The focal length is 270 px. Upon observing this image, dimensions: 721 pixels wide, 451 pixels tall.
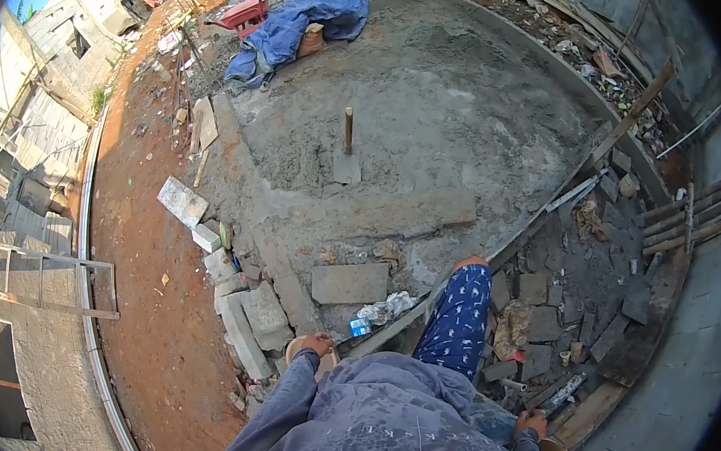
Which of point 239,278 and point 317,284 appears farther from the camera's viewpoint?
point 239,278

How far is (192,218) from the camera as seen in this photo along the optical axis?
70.66 inches

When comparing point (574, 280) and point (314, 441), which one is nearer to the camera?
point (314, 441)

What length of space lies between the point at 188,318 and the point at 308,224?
1209mm

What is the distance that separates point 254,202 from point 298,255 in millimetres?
457

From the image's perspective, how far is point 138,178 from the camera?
223.9cm

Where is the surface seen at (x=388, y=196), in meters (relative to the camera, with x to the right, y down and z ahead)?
(0.162, -0.167, 1.524)

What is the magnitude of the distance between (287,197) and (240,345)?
3.091 ft

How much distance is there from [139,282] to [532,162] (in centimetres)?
341.5

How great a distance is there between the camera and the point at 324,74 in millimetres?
2069

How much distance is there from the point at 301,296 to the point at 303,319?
0.128m

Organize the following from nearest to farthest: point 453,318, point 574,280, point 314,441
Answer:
point 314,441 < point 453,318 < point 574,280

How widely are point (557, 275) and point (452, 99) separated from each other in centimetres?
149.8

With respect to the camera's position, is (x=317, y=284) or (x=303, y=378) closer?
(x=303, y=378)

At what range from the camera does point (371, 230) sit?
1472 millimetres

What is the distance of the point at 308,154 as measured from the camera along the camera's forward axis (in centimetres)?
159.3

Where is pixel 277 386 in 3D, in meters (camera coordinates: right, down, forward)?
(-0.179, 0.354, 0.491)

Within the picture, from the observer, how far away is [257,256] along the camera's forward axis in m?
1.606

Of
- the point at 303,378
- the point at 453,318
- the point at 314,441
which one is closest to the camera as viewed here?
the point at 314,441

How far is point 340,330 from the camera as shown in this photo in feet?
4.430

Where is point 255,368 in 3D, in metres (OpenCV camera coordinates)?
(-0.594, 0.820, 1.286)

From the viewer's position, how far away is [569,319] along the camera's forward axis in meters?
1.195

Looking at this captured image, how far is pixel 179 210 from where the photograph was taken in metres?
1.881
